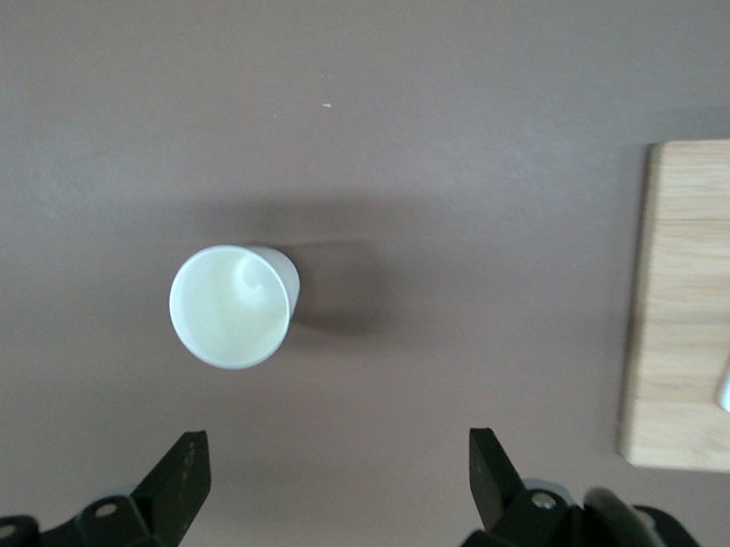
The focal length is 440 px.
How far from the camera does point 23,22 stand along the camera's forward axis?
332mm

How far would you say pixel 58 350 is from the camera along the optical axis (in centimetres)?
37.8

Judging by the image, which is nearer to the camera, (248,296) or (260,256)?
(260,256)

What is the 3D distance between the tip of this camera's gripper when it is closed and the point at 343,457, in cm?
22.4

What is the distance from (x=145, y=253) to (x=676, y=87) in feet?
1.335

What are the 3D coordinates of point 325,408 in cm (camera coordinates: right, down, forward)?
(-3.4, 10.9, 36.1)

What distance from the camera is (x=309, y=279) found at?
344 millimetres

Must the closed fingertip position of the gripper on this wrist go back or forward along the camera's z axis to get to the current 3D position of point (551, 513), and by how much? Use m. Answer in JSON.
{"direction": "back", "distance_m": 0.065}

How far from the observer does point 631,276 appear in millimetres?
318

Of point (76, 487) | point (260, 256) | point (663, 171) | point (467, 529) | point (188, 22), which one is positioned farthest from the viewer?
point (76, 487)

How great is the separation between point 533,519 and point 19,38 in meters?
0.450

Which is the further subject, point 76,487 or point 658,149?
point 76,487

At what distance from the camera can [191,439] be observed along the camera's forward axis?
139 millimetres

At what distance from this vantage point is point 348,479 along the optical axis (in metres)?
0.370

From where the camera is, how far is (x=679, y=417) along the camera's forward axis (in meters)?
0.323

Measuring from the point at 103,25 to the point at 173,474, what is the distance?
34.8cm

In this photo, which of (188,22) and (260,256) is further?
(188,22)

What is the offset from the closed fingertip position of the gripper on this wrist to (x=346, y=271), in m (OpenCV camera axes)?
(-0.006, -0.062, 0.176)

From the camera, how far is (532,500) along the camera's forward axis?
0.104 metres

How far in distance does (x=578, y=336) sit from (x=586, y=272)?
0.049 metres

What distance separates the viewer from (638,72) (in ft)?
0.966

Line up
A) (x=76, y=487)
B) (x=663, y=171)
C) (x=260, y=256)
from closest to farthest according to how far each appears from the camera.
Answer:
(x=260, y=256)
(x=663, y=171)
(x=76, y=487)

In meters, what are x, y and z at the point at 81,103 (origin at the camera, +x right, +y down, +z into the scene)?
(-0.222, -0.134, 0.338)

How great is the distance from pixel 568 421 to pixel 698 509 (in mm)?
124

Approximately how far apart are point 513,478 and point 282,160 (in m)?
0.275

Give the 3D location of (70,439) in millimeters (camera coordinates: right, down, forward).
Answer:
(-268, 148, 393)

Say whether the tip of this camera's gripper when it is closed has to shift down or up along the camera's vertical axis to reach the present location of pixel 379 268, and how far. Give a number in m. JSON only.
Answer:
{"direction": "up", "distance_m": 0.065}
